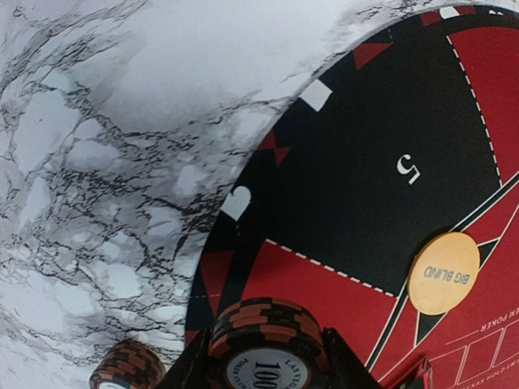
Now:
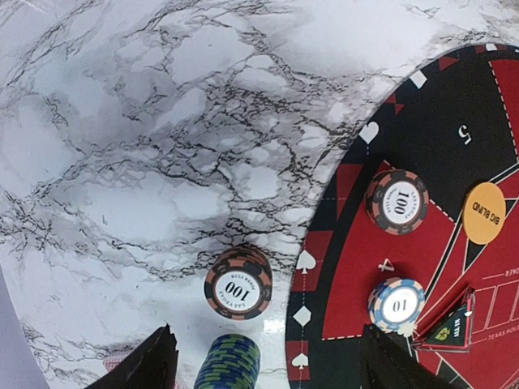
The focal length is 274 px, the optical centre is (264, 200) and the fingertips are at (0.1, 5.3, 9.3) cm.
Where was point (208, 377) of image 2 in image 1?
out of view
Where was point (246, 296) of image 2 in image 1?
out of view
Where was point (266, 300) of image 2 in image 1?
out of view
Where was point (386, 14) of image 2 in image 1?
out of view
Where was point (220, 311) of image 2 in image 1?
out of view
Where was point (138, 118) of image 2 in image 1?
[6, 216]
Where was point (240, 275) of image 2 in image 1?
[114, 386]
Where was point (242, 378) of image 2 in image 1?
out of view
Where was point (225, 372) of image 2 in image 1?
out of view
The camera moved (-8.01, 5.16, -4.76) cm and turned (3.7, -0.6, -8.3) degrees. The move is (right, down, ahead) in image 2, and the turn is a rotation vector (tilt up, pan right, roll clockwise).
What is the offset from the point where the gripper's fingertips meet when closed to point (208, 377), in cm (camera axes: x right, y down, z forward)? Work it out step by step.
Same point in image 1: out of view, so can't triangulate
Estimated depth ≈ 14.5 cm
Right of the camera ≈ -3.5 cm
Down from the camera ≈ 11.1 cm
Offset = (right, down, depth) − fingertips = (-3.5, 11.1, 14.5) − (0.1, 5.3, 9.3) = (-3.6, 5.8, 5.2) cm
If I closed now, would that point be between the fingertips? no
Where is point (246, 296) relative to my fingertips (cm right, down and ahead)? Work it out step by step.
Same point in image 1: out of view, so can't triangulate
Estimated depth ≈ 15.3 cm
Right of the camera ≈ -1.1 cm
Down from the camera ≈ 5.6 cm
Offset = (right, down, depth) − fingertips = (-1.1, 5.6, 15.3) − (0.1, 5.3, 9.3) = (-1.2, 0.3, 6.0) cm
If I closed now, would that point be between the fingertips? no
